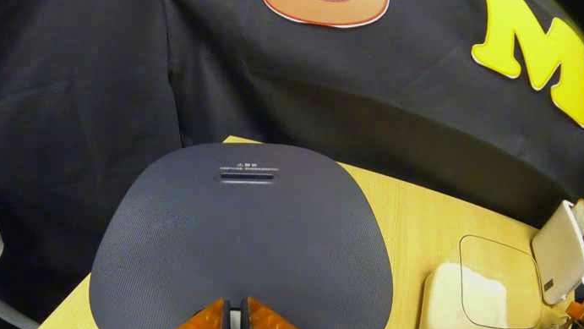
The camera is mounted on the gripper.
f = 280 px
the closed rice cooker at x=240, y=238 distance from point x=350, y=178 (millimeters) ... 125
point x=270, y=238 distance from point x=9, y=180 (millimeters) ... 855
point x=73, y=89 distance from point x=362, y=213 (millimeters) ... 740
